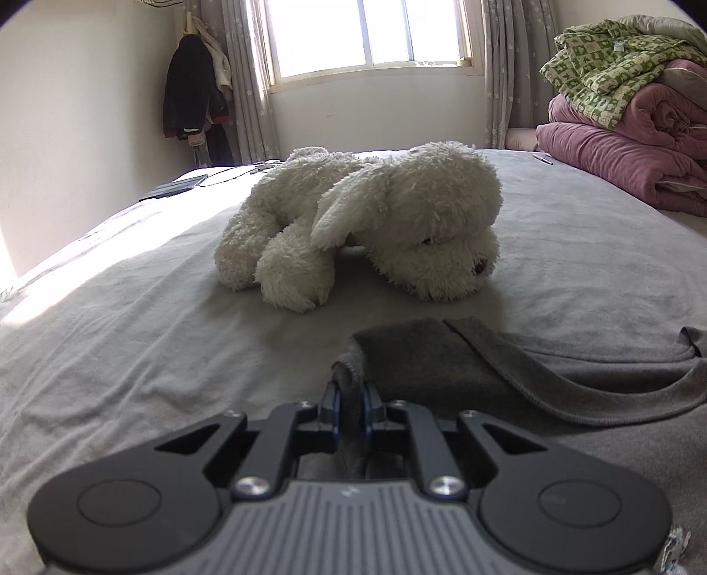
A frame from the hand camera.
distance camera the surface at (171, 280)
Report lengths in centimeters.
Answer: The camera sees the surface at (171, 280) at a depth of 33.2cm.
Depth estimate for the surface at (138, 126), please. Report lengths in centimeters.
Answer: The range from the camera to the surface at (138, 126) is 146.2cm.
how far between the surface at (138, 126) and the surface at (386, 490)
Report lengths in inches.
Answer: Straight-line distance, the surface at (138, 126) to the surface at (386, 490): 87.5in.
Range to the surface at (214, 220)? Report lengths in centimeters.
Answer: From the lens, the surface at (214, 220) is about 54.9cm away.
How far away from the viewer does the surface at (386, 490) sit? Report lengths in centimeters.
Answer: The surface at (386, 490) has a depth from the camera of 5.8cm.
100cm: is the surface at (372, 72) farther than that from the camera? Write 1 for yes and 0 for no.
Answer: 1
